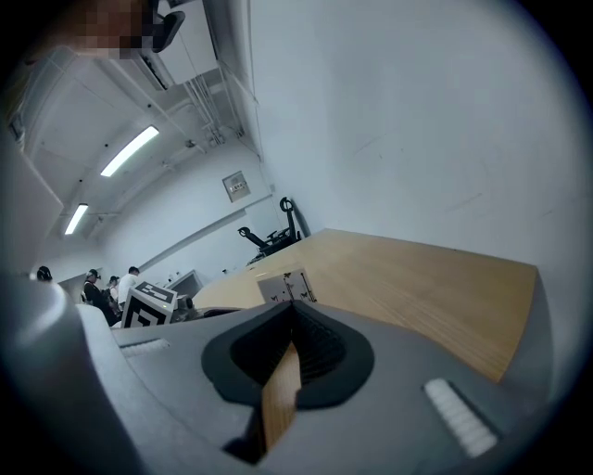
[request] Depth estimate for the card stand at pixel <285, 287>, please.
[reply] 22.2 cm
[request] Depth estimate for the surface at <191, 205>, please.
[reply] 254.6 cm
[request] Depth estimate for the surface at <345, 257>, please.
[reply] 44.8 cm
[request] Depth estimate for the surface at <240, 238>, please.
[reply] 287.3 cm
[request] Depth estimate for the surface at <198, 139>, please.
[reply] 209.4 cm
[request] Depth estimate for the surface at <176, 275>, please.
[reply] 271.9 cm
